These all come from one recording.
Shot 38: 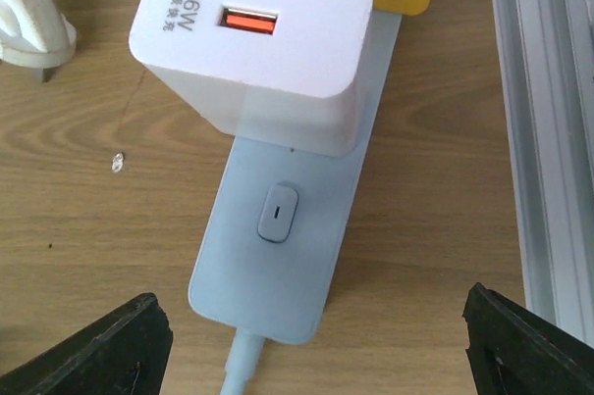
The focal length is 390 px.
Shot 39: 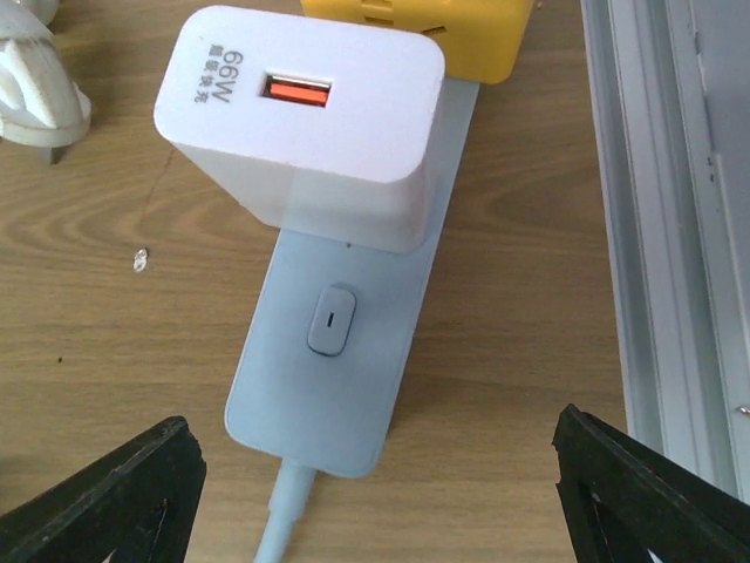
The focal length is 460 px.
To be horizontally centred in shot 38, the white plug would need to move right.
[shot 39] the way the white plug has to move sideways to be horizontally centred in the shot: right.
